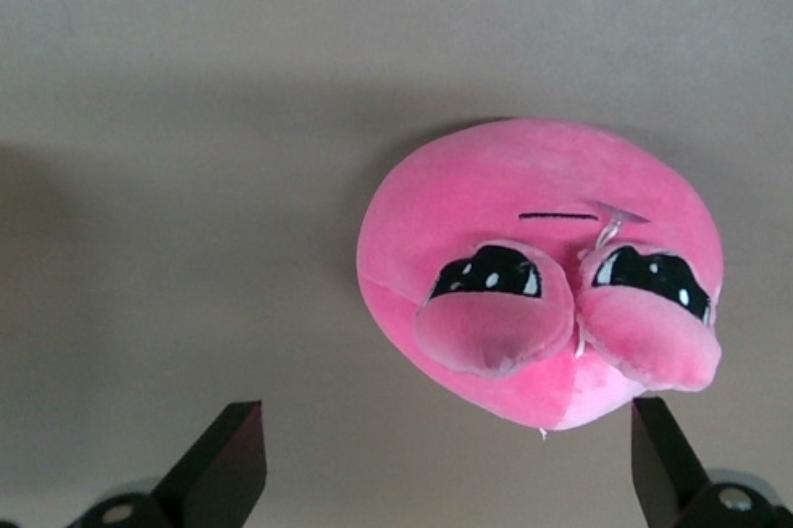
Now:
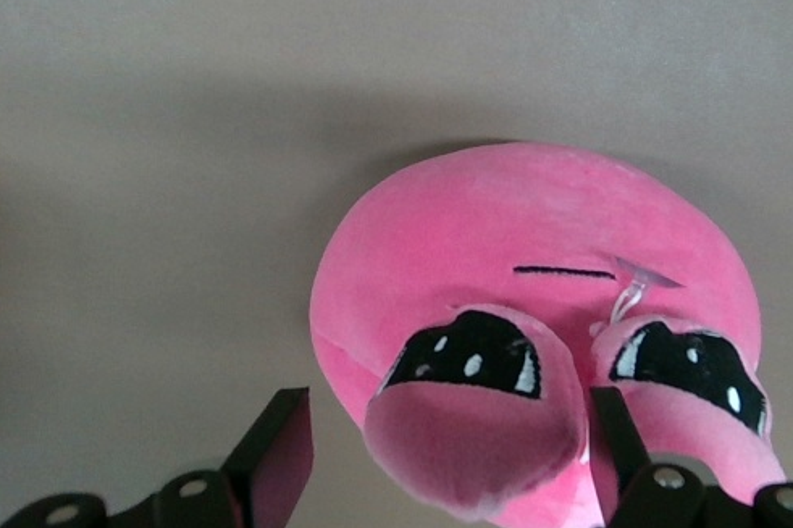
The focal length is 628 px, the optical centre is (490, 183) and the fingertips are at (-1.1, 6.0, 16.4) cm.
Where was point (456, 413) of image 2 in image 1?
[482, 310]
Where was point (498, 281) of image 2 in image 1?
[507, 225]
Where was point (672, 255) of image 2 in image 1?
[644, 201]
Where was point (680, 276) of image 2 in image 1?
[650, 216]
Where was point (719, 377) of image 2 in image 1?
[673, 282]
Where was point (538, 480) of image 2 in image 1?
[542, 350]
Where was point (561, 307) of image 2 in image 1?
[556, 241]
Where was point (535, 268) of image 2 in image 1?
[535, 214]
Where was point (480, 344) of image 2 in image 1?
[496, 266]
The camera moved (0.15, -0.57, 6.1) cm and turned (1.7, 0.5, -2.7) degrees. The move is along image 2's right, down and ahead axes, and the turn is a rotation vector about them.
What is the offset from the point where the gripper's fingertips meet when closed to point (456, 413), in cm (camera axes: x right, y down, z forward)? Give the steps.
Same point in image 1: (482, 310)
Lens distortion: small
Without the rotation = (482, 310) rotated by (-1.7, -0.5, 2.7) degrees = (470, 329)
Disparity in y = 329 − 413 = -84 px
Pixels from centre = 329 − 183 = 146 px
Depth = (focal length × move down − pixels from centre × move ahead) ÷ disparity = (628 × (-0.57) − 146 × 6.1) ÷ (-84) = (-357.96 − 890.6) ÷ (-84) = -1248.56 ÷ (-84) = 14.9 cm
Right of the camera = (x − centre x) × depth ÷ focal length = (456 − 490) × 14.9 ÷ 628 = -0.8 cm
Down from the camera = (y − centre y) × depth ÷ focal length = (413 − 183) × 14.9 ÷ 628 = 5.5 cm
Offset = (right, down, depth) − fingertips = (-0.8, 5.5, 14.9) − (-1.1, 6.0, 16.4) = (0.3, -0.5, -1.5) cm
Between the fingers? yes
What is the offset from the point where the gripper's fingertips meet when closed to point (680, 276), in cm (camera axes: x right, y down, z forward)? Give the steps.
Same point in image 1: (650, 216)
Lens distortion: small
Without the rotation = (650, 216) rotated by (-1.7, -0.5, 2.7) degrees = (642, 242)
Disparity in x = 642 − 680 = -38 px
Pixels from centre = 642 − 490 = 152 px
Depth = (focal length × move right − pixels from centre × move ahead) ÷ disparity = (628 × 0.15 − 152 × 6.1) ÷ (-38) = (94.2 − 927.2) ÷ (-38) = -833 ÷ (-38) = 21.9 cm
Right of the camera = (x − centre x) × depth ÷ focal length = (680 − 490) × 21.9 ÷ 628 = 6.6 cm
Down from the camera = (y − centre y) × depth ÷ focal length = (276 − 183) × 21.9 ÷ 628 = 3.2 cm
Offset = (right, down, depth) − fingertips = (6.6, 3.2, 21.9) − (-1.1, 6.0, 16.4) = (7.7, -2.8, 5.5) cm
Between the fingers? no
